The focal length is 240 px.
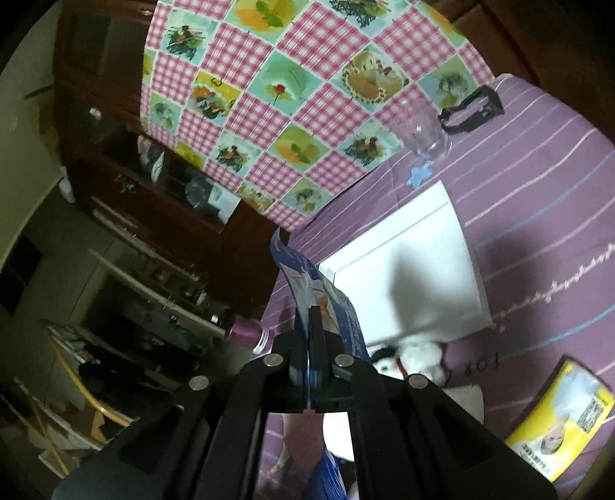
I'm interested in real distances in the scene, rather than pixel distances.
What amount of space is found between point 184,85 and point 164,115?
13.9cm

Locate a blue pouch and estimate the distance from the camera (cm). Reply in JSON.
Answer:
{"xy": [327, 304], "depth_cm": 14.9}

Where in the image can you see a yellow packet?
(565, 419)

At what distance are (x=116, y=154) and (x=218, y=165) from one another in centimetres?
67.2

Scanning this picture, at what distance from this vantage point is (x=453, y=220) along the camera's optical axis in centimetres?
26.5

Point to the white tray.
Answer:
[457, 239]

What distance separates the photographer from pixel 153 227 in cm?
108.2

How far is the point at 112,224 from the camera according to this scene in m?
1.189

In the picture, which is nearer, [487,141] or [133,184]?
[487,141]

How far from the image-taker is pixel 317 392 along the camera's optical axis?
0.234ft

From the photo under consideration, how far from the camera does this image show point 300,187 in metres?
0.654

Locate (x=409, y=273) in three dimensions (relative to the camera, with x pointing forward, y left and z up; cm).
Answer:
(29.7, -14.1, -2.6)

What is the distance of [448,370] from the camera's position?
176mm

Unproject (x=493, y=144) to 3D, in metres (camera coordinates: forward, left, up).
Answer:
(0.239, -0.283, 0.164)

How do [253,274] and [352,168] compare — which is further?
[253,274]

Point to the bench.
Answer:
[557, 185]

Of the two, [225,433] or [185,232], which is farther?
[185,232]

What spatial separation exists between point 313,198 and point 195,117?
407mm

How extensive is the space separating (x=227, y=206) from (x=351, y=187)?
0.500m

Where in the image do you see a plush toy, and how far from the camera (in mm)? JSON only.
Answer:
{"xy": [415, 356], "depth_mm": 185}

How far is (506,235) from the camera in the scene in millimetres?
186

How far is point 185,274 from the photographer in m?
1.477
